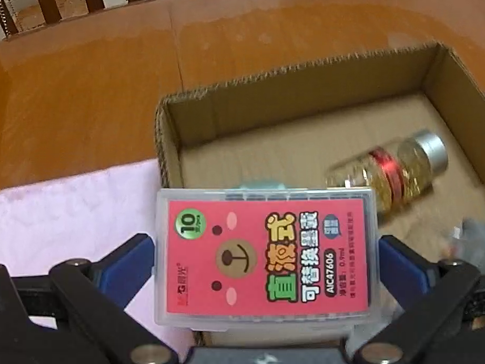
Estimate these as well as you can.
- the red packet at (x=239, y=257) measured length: 3.2 inches
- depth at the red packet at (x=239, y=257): 5.4 inches
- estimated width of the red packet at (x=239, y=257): 1.9 inches
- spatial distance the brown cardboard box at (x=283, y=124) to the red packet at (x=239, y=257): 8.3 inches
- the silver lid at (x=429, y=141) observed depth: 10.9 inches
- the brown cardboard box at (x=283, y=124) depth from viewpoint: 13.3 inches
